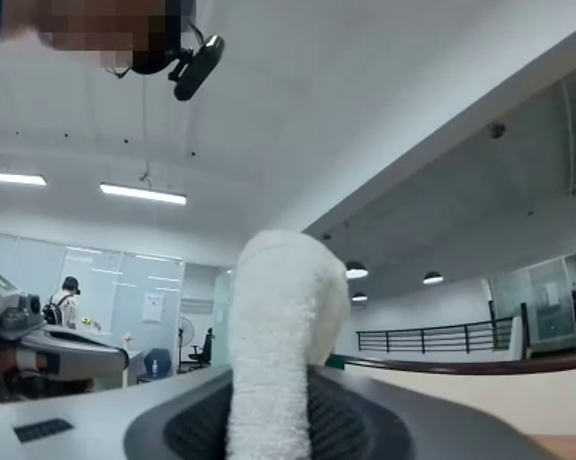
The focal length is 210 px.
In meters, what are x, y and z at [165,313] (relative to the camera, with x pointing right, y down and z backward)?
(-2.021, 1.355, -3.026)

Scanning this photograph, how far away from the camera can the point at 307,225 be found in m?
2.075

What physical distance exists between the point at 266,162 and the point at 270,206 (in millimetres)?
859

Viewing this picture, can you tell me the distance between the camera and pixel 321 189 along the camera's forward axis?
1977mm

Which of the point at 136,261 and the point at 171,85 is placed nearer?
the point at 171,85

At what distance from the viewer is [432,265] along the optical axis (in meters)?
6.023

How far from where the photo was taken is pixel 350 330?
8.930 m

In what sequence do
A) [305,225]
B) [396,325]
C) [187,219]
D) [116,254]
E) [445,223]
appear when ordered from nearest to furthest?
[305,225] < [116,254] < [187,219] < [445,223] < [396,325]

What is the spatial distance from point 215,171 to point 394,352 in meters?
8.615

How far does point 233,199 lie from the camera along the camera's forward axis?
4.227m

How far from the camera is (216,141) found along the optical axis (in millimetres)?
3016

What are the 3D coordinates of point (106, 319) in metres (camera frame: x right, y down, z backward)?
(-2.864, 1.344, -2.518)

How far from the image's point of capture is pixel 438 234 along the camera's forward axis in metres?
5.202

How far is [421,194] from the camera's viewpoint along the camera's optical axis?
12.485 ft

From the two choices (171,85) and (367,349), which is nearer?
(171,85)

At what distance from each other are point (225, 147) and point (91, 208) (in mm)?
2730

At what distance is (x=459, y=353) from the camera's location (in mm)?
4848

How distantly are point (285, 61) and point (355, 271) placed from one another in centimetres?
328.1

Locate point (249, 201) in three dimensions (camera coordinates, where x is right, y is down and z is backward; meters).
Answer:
(-0.755, -0.575, -4.138)

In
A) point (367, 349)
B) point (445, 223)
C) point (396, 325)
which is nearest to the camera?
point (445, 223)

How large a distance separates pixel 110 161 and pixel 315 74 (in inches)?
134.80

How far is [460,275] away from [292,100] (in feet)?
21.463
